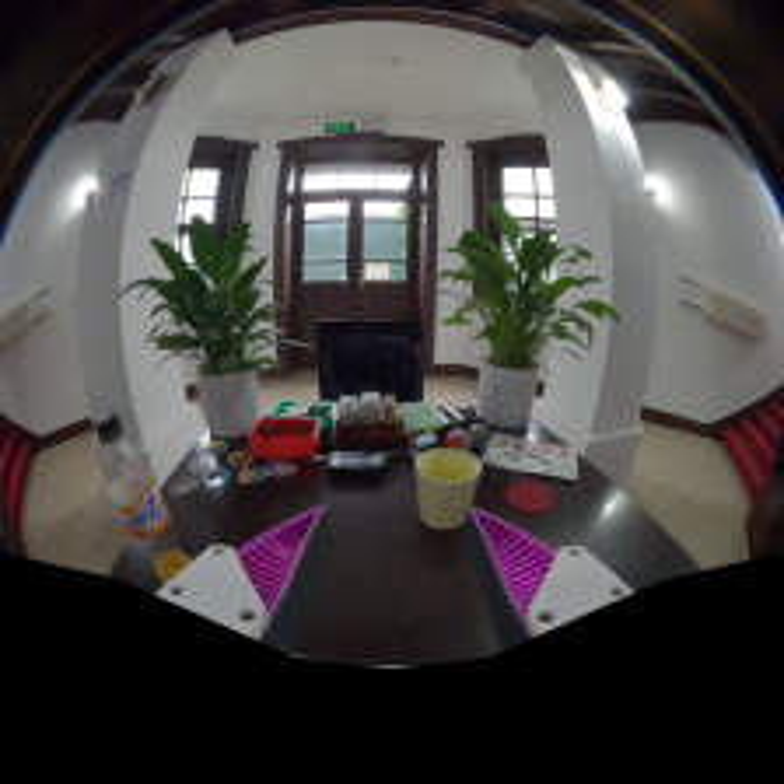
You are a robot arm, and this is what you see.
Would you mind estimating how wide the pale yellow cup is, in mm?
Answer:
76
How far is the dark table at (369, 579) from me, looking through this camera, in mm?
Answer:
327
Distance, the dark table to the dark monitor at (369, 362), in mm?
Answer:
889
